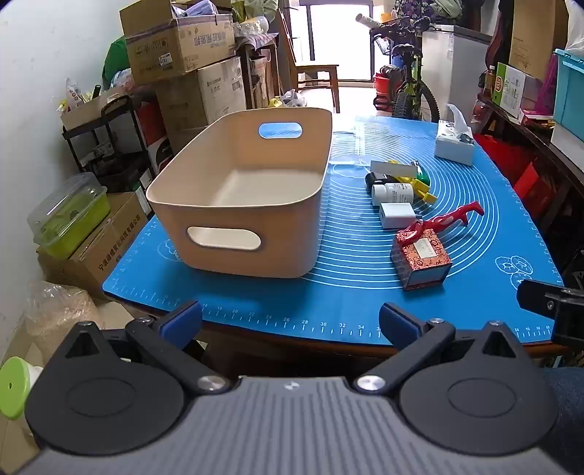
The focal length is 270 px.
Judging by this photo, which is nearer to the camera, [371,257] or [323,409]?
[323,409]

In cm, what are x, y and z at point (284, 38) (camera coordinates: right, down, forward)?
(-6.8, -145.9, 157.8)

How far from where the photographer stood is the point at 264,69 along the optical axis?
1.546m

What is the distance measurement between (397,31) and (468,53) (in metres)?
0.410

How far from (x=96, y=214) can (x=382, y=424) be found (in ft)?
3.372

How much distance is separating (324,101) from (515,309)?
2.301 m

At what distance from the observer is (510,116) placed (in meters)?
0.769

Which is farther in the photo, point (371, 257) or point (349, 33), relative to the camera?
point (349, 33)

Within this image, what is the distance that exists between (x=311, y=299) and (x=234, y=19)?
1.983 meters

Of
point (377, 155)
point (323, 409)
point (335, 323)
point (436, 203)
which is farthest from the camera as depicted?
point (377, 155)

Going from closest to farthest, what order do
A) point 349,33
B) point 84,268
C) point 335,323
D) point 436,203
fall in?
point 335,323, point 436,203, point 84,268, point 349,33

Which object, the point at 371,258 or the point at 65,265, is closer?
the point at 371,258

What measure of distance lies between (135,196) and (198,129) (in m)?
0.376

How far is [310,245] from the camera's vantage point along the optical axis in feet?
0.900

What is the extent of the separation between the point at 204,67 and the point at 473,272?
1080 mm

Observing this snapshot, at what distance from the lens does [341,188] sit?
440 millimetres

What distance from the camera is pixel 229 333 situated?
272 millimetres

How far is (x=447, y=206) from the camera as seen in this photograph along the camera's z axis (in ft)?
1.268

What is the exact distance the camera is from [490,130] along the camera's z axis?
1031 millimetres

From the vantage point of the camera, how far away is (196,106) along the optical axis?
0.944 meters

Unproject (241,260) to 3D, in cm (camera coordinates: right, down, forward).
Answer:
(-5.7, 2.3, 28.7)

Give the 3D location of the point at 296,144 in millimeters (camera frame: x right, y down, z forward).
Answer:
(4, -169, 462)

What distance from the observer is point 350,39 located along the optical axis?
2403 millimetres
